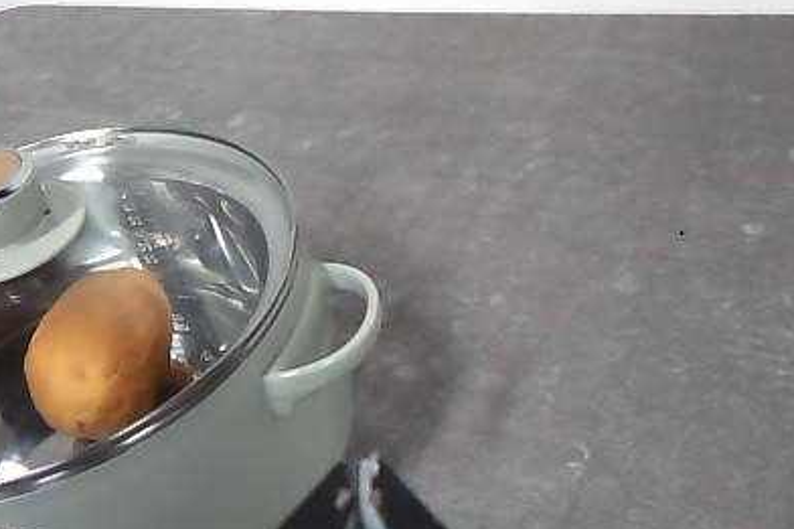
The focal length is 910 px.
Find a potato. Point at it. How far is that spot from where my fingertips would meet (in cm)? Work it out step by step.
Where the fingertips would meet: pixel (359, 485), depth ≈ 13.4 cm
Potato: pixel (98, 373), depth ≈ 41.6 cm
Forward = object depth - fingertip depth = 41.6 - 13.4 = 28.2 cm
Right of the fingertips ≈ -11.9 cm
Down from the fingertips ≈ 0.4 cm
Straight-line distance = √(forward² + right² + down²) = √(28.2² + (-11.9)² + 0.4²) = 30.6 cm
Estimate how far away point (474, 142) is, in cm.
67.2
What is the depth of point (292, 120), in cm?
74.4
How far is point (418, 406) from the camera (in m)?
0.492
